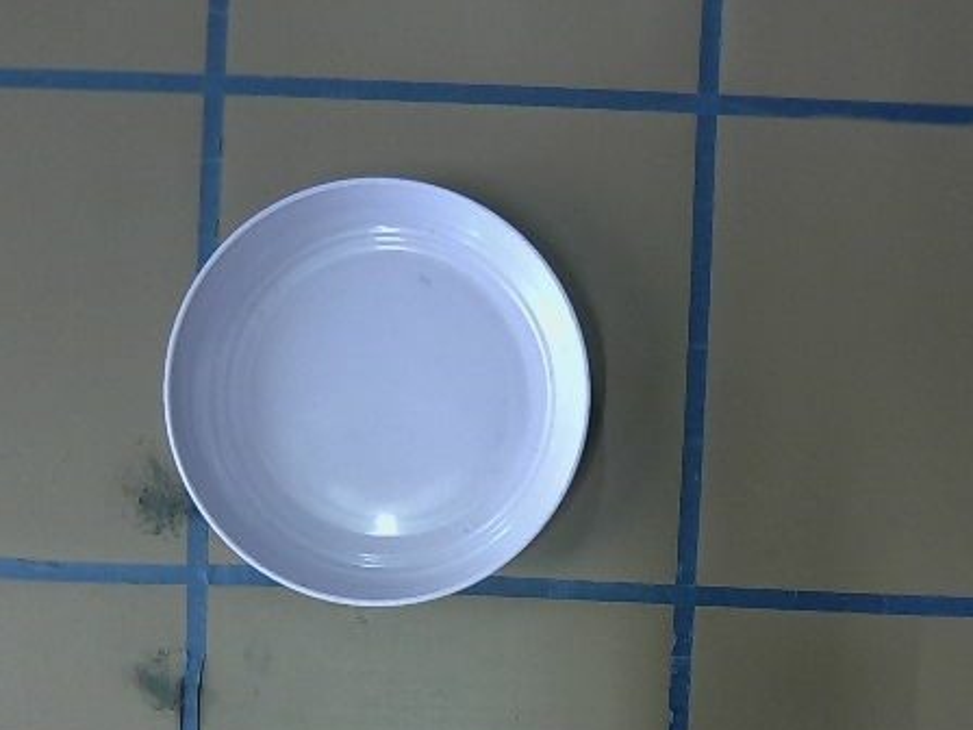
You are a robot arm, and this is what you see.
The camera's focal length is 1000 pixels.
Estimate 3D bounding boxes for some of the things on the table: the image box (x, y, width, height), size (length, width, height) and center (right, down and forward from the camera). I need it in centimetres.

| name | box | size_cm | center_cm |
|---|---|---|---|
| white plate | [165, 178, 424, 428] | [19.2, 19.2, 2.3] | [-4.8, 1.6, 48.9] |

